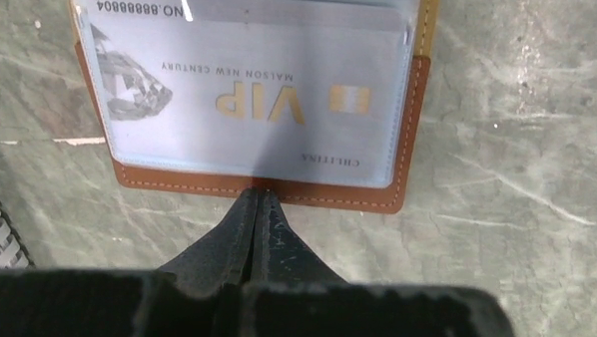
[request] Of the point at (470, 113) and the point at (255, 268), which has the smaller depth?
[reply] The point at (255, 268)
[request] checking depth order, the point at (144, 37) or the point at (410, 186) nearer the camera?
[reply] The point at (144, 37)
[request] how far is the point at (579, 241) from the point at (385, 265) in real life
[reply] 6.6 centimetres
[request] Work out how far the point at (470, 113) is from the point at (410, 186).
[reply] 3.2 centimetres
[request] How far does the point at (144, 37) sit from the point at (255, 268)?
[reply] 7.1 centimetres
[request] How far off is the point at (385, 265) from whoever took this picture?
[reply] 17.0 centimetres
